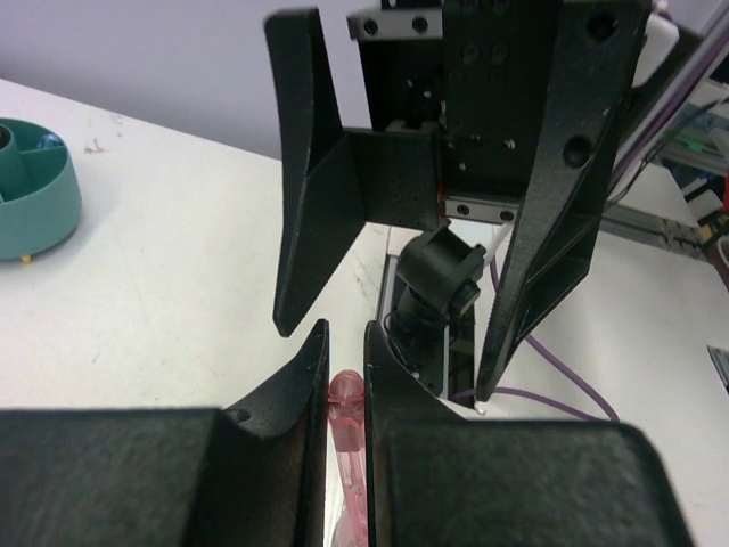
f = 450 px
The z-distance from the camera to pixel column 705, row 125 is 118.1 cm.
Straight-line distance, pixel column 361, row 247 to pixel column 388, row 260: 4.2 cm.
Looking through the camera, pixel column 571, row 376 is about 56.4 cm away.
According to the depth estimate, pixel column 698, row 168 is 108.4 cm from the camera.
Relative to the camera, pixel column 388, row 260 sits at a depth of 62.5 cm.
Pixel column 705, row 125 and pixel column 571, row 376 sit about 103.9 cm from each other.
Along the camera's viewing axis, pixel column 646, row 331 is 65.8 cm out.
